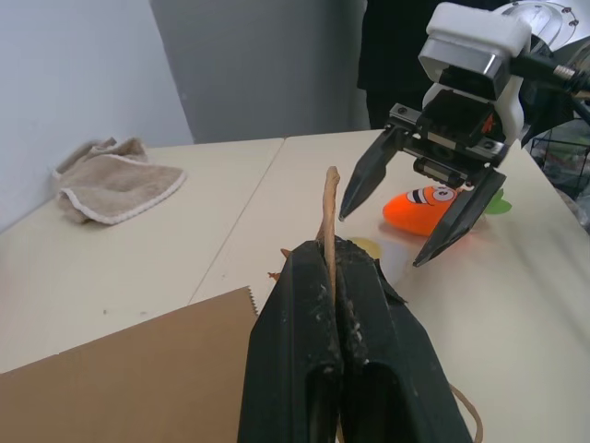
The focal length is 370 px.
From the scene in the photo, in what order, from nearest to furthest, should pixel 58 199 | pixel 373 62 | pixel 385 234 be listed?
1. pixel 385 234
2. pixel 58 199
3. pixel 373 62

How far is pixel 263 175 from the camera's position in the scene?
1.839 feet

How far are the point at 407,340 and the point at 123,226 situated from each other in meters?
0.519

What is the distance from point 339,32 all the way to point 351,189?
79.1cm

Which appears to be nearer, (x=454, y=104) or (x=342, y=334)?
(x=342, y=334)

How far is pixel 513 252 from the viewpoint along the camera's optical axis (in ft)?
1.125

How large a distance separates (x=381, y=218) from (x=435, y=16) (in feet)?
0.872

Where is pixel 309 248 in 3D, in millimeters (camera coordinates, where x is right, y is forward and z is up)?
(3, 80, -6)

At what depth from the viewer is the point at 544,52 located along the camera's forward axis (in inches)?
8.70

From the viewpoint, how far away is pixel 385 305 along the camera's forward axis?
6.5 cm

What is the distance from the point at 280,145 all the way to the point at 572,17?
0.467m

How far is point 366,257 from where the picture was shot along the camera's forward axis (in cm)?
7.7

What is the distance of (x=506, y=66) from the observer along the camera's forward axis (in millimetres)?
167

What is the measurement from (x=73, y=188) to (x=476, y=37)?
55.5cm

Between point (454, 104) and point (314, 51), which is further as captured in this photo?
point (314, 51)

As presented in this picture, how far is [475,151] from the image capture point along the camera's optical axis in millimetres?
208

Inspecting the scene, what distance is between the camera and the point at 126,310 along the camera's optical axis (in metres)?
0.369

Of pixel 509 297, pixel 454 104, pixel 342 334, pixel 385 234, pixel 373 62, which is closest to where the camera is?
pixel 342 334

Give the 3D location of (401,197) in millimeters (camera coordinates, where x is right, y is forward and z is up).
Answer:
(109, 376, 27)

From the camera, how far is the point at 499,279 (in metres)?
0.321

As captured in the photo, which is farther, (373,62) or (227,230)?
(373,62)

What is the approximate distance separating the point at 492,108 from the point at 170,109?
857mm

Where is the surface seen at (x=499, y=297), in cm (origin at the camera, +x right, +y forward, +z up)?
(17.2, 30.5, -6.3)
